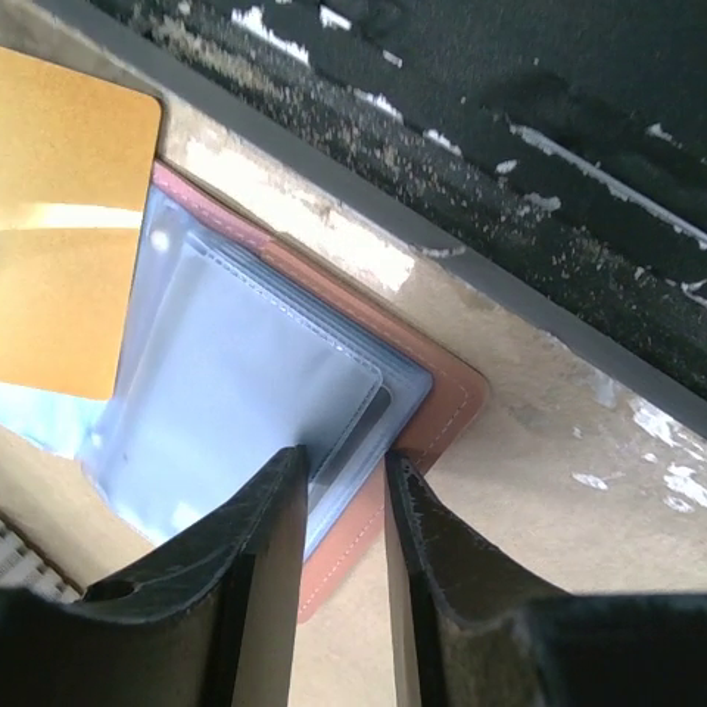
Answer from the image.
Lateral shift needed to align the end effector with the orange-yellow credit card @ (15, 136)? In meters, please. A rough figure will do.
left 0.07 m
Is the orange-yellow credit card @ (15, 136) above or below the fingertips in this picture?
above
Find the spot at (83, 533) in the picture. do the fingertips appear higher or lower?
higher
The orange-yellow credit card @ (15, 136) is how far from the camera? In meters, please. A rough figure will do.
0.13 m
